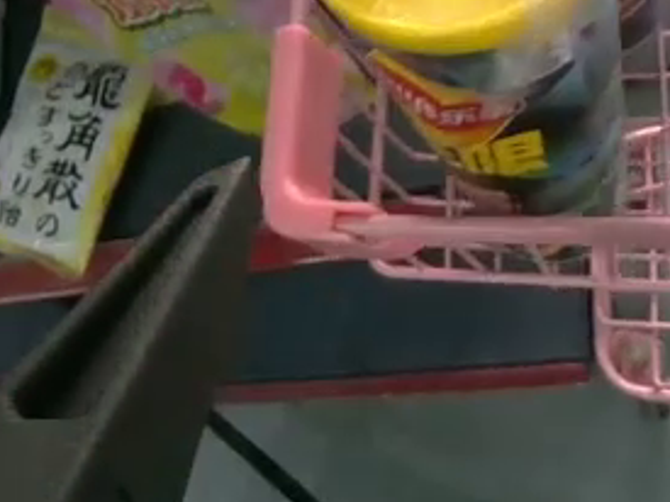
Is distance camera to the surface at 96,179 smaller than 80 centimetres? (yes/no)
Yes.
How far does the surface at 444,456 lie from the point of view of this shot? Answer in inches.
Along the camera's viewing axis, the surface at 444,456 is 38 inches out.
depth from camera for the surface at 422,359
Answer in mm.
The surface at 422,359 appears at a camera distance of 890 millimetres.
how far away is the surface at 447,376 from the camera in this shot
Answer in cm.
Seen from the camera, the surface at 447,376 lies at a depth of 88 centimetres.
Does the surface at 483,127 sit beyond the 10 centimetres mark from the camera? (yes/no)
Yes.
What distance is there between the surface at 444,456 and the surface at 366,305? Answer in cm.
The vector from the surface at 444,456 to the surface at 366,305 has a length of 21 centimetres.
